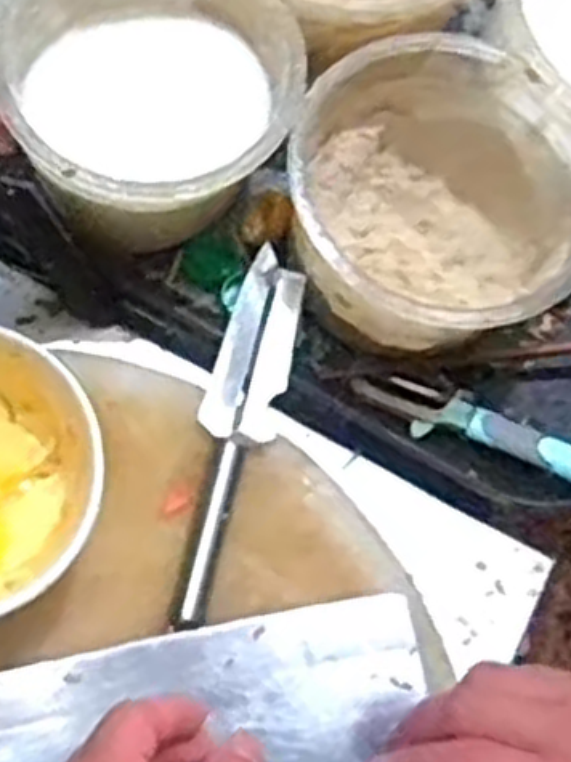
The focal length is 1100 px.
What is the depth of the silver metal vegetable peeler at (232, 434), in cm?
55.4
